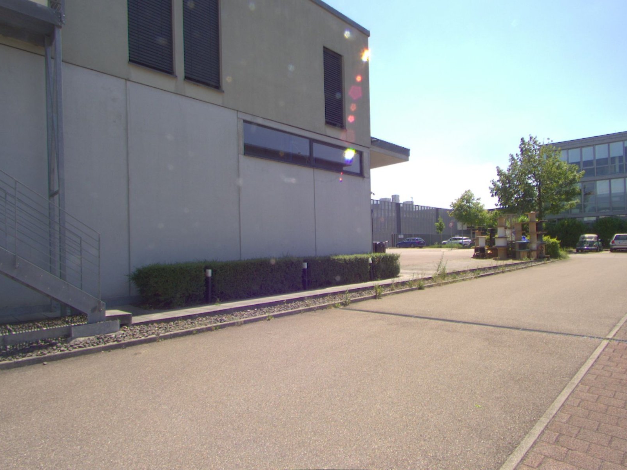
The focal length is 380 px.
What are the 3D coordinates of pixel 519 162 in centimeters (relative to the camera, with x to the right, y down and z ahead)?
(1934, -650, 3556)

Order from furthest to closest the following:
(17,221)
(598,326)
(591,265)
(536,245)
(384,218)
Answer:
1. (384,218)
2. (536,245)
3. (591,265)
4. (17,221)
5. (598,326)

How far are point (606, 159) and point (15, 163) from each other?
54922 millimetres

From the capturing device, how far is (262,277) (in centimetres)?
957

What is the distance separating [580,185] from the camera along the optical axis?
40.3 meters

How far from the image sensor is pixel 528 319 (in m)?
6.85

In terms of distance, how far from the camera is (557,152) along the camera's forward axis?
33893 millimetres

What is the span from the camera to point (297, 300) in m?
9.00

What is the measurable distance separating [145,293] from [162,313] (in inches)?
39.3

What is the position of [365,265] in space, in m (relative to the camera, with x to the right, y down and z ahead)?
(1.70, 0.95, 12.44)

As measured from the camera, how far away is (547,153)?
35.8 metres

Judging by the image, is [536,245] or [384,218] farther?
[384,218]

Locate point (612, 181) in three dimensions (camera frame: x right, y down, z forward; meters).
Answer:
(30.63, -5.24, 38.53)

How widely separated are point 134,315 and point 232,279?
2.32m

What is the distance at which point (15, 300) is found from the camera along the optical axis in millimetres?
7206

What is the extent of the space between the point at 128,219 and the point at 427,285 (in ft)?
28.9

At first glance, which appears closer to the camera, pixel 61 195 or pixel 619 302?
pixel 61 195

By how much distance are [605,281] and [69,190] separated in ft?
51.4

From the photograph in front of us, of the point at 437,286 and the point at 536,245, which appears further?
the point at 536,245

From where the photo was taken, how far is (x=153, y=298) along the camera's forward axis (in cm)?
803

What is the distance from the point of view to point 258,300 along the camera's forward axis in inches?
341

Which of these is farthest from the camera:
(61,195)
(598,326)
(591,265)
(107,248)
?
(591,265)

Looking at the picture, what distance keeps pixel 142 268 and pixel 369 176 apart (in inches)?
361
